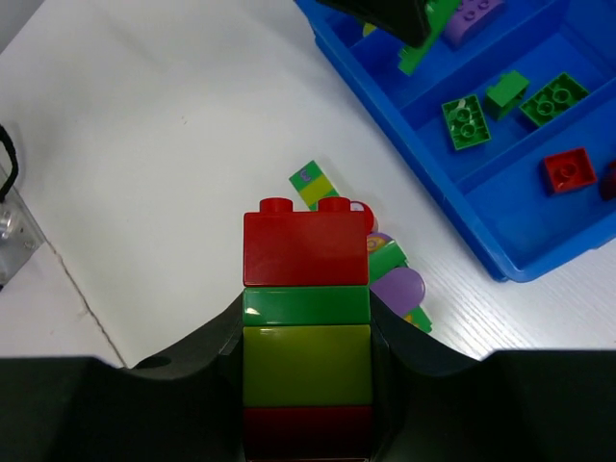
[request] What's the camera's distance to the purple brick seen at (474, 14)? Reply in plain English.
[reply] I'd estimate 35.7 centimetres.
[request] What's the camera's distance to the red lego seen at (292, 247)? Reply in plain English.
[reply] I'd estimate 9.5 centimetres.
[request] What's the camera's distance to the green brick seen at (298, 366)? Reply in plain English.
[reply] I'd estimate 9.0 centimetres.
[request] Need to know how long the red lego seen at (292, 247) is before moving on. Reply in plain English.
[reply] 3.0 centimetres.
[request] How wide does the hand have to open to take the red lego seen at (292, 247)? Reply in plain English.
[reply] About 1.8 centimetres.
